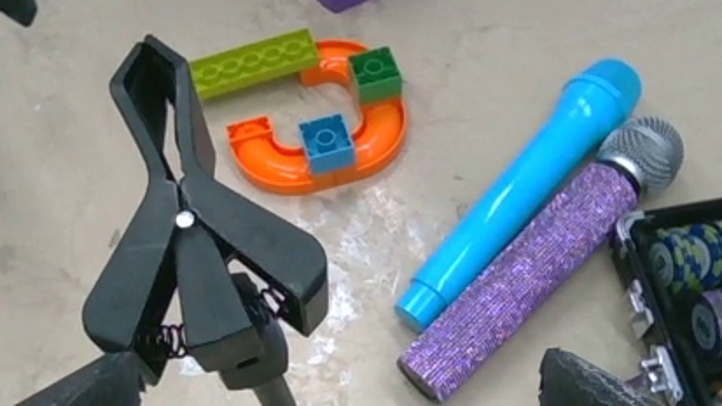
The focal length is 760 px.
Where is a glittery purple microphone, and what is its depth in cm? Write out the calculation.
Pixel: (640, 156)
Opposite edges: (521, 233), (566, 279)
Apparent span = sqrt((566 - 521)^2 + (279 - 233)^2) = 64 px
Actual span: about 3.9 cm
Distance = focal length * actual span / apparent span = 760 * 3.9 / 64 = 46.3 cm
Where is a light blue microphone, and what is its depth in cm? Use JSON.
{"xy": [603, 90], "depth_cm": 50.0}
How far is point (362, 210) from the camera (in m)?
0.521
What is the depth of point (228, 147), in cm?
55.6
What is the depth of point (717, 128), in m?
0.535
